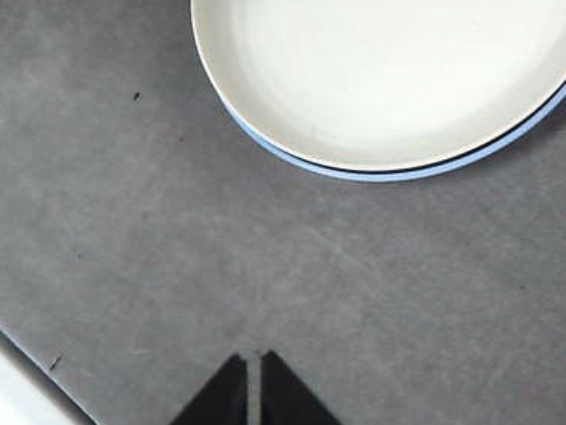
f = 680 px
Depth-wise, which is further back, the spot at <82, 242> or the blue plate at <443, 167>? The spot at <82, 242> sits farther back.
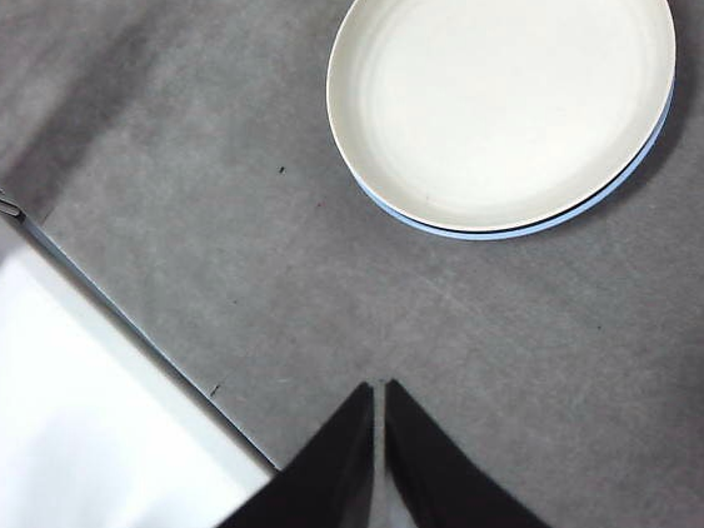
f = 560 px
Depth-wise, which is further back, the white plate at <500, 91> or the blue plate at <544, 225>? The white plate sits farther back.
